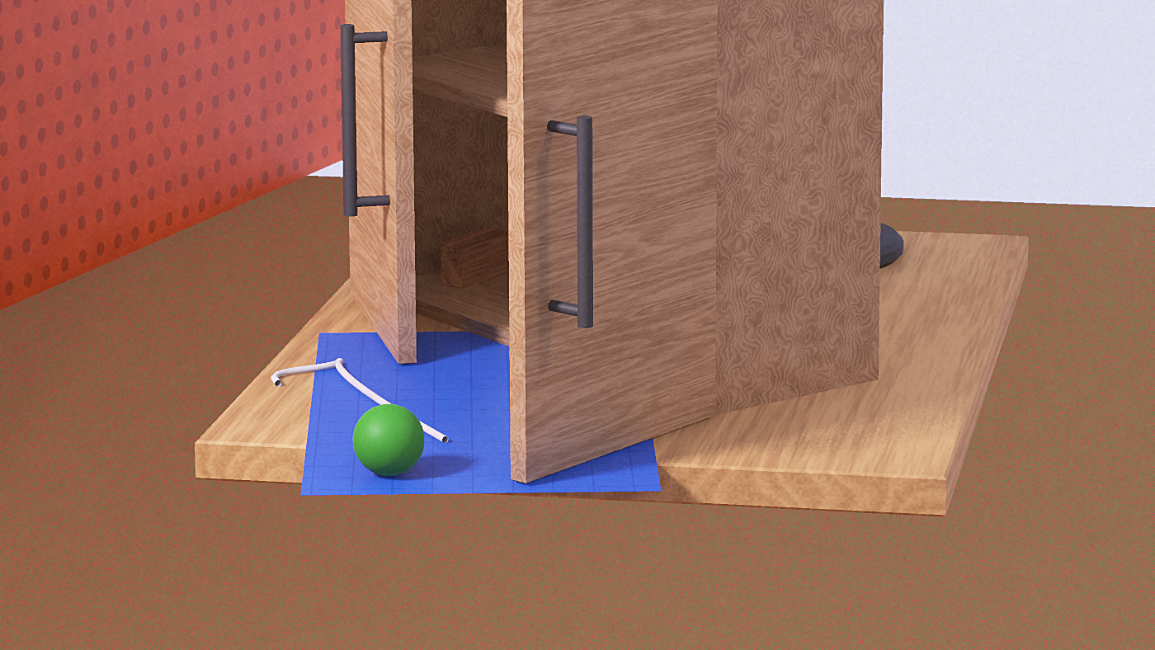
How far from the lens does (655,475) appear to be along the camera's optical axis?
3.037 meters

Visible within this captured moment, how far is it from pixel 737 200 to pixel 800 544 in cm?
272.1

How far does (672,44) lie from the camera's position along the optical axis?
120.51 inches

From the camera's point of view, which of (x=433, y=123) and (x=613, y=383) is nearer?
(x=613, y=383)

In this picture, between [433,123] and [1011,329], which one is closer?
[433,123]

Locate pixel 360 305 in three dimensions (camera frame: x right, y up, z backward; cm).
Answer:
(-17.4, 1.6, -347.2)

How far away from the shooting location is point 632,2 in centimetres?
301.7

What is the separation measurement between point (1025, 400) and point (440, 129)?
3.104m

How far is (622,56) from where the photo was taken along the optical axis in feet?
9.902

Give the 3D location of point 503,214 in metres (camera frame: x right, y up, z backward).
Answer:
(-0.061, 0.092, -3.581)

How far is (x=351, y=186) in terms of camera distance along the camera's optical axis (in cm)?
329.4

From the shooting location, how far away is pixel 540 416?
3012 mm

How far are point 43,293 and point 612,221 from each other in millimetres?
4219

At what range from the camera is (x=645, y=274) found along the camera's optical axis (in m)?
3.079

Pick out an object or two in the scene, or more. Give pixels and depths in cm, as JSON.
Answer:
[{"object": "block", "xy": [473, 258], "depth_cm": 350.5}]

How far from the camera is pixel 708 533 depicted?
19.321 ft

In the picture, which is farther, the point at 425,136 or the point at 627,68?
the point at 425,136

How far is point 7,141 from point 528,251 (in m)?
4.154
